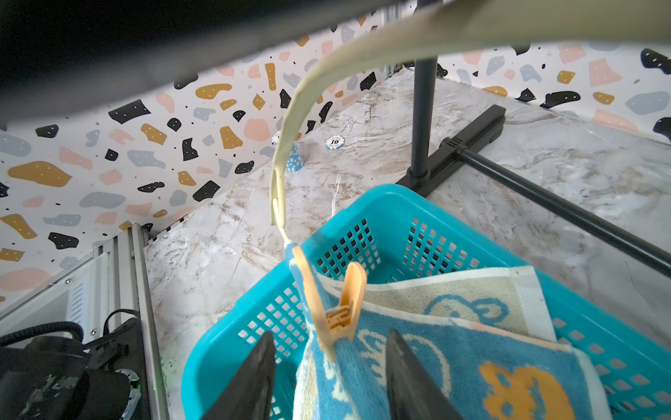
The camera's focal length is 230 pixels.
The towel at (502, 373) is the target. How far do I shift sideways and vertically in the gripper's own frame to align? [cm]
right: 11.3 centimeters, down: 7.3 centimeters
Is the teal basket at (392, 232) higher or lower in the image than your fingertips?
higher
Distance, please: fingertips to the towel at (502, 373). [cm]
13.9 centimeters
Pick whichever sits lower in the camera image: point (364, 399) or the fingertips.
point (364, 399)
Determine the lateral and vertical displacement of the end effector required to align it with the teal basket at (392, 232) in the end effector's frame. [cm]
right: 7.1 centimeters, down: 5.9 centimeters
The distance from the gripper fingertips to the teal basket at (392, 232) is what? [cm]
19.7 centimeters
